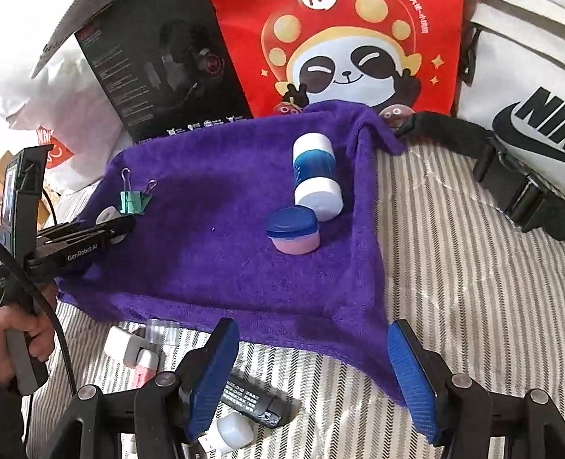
<question>Compute the depth of the spot at (135,236) in camera coordinates.
A. 280 mm
B. 170 mm</question>
<answer>A.</answer>
<question>How far away from the viewer does the spot at (421,360) sit?
A. 76 mm
B. 148 mm
C. 555 mm
D. 286 mm</question>
<answer>A.</answer>
<question>How do the spot at (428,341) and the spot at (396,155) compare, which is closer to the camera?
A. the spot at (428,341)
B. the spot at (396,155)</question>
<answer>A.</answer>
<question>how about the spot at (368,265), is it farther than 70 mm from the camera
A. Yes
B. No</question>
<answer>A.</answer>
<question>Report the depth value at the spot at (523,226).
A. 596 mm
B. 319 mm
C. 170 mm
D. 91 mm</question>
<answer>C.</answer>
<question>Estimate the camera's range to the spot at (260,318).
A. 155 mm
B. 97 mm
C. 61 mm
D. 38 mm</question>
<answer>A.</answer>
